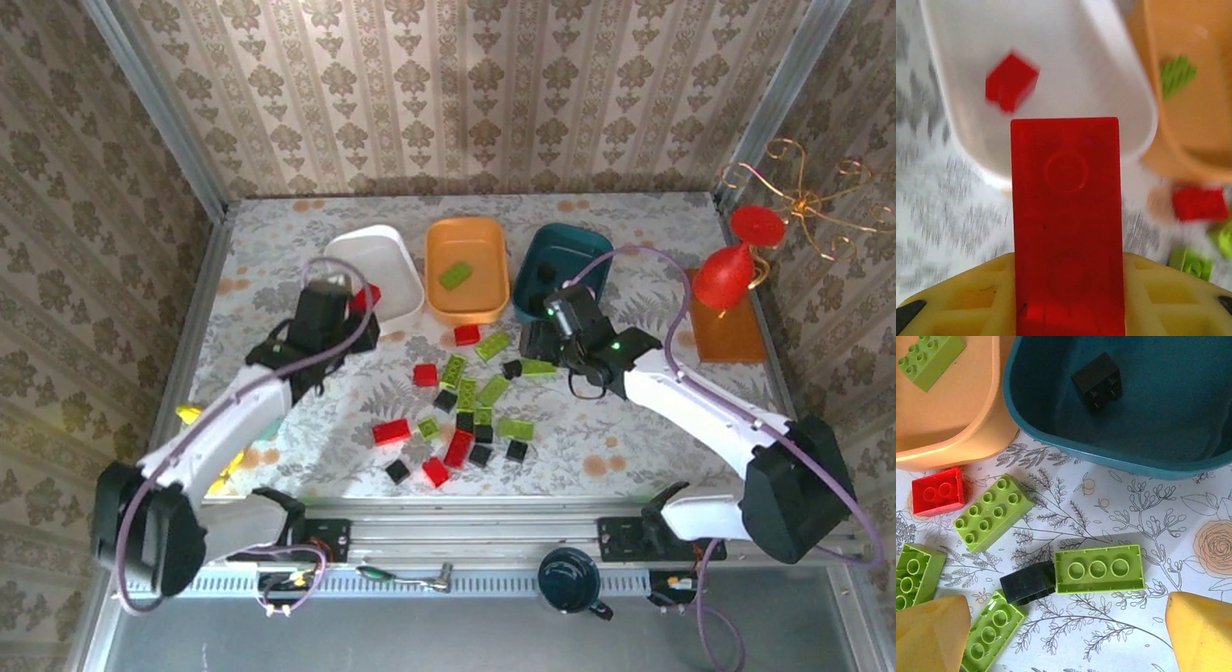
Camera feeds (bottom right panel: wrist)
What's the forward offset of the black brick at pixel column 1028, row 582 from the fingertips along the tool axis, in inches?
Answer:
3.1 in.
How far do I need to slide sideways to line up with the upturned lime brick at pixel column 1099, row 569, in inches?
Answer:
Right 1.0 in.
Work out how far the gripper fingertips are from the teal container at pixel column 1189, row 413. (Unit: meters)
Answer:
0.182 m.
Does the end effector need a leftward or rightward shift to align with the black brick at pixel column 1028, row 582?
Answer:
Left.
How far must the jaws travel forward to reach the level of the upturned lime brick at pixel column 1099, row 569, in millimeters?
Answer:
92 mm.
